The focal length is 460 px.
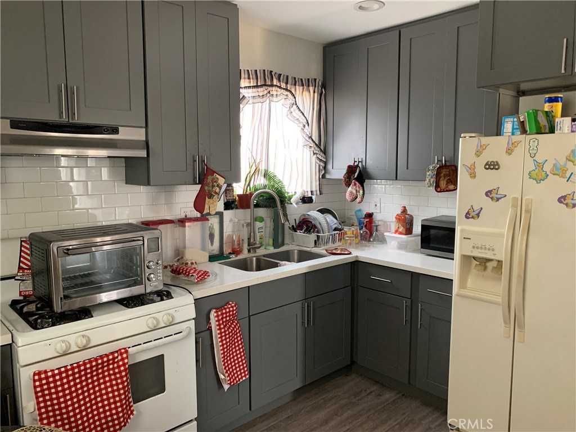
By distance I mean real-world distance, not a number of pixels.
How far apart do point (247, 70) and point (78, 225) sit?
5.03 ft

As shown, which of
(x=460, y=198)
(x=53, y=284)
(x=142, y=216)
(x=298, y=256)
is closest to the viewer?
(x=53, y=284)

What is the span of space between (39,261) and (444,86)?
8.29 feet

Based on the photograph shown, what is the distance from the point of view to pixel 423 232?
311cm

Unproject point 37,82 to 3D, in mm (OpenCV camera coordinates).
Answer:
(-1101, -587, 2025)

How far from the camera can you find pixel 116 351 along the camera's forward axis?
1.95m

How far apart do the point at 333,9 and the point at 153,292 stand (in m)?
2.01

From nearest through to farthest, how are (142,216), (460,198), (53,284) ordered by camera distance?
(53,284) → (460,198) → (142,216)

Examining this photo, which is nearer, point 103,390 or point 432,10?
point 103,390

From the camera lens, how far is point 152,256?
7.18ft

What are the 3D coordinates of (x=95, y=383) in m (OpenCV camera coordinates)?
(-0.78, 0.68, 1.87)

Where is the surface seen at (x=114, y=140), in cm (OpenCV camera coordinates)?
(-87, -37, 230)

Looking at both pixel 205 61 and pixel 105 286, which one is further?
pixel 205 61

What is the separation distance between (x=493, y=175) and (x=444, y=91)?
101cm

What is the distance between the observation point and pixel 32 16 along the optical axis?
6.54 ft

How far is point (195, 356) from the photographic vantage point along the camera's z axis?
7.59ft

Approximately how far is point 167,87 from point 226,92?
0.40 metres

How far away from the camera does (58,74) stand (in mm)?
2086

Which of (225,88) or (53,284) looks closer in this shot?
(53,284)

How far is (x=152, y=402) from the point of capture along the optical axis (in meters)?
2.12

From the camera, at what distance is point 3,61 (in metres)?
1.93

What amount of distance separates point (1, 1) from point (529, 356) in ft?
9.07

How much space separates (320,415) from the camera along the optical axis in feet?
9.22
